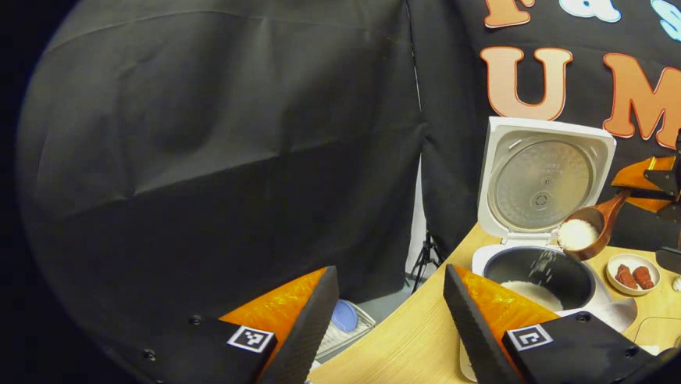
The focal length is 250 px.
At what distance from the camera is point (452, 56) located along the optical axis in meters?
0.763

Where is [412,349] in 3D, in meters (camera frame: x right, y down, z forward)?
(0.104, 0.309, 0.333)

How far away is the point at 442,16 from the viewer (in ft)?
2.334

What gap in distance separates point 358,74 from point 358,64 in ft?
0.127

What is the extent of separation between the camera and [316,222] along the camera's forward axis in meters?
0.725

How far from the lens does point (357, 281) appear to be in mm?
1034

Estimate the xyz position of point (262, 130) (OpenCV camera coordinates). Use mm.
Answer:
(-180, -150, 531)

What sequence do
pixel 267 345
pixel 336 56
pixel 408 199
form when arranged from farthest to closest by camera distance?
pixel 408 199
pixel 336 56
pixel 267 345

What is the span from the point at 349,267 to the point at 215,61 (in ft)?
2.841

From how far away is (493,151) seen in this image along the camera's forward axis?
12.68 inches

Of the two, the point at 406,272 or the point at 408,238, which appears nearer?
the point at 408,238

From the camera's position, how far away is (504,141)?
30.8 centimetres

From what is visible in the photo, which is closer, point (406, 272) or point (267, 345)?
point (267, 345)

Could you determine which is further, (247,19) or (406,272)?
(406,272)

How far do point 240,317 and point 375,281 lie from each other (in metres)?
1.156

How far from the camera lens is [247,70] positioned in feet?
1.543

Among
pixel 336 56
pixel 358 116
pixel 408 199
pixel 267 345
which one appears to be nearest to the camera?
pixel 267 345

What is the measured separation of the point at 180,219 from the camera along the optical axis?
45.9 cm

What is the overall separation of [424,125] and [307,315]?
1.012m

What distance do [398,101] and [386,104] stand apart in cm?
7.3

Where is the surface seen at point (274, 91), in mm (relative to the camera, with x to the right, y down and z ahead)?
(-162, -257, 523)

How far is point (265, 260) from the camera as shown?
2.087ft

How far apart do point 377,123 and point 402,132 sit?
0.493ft
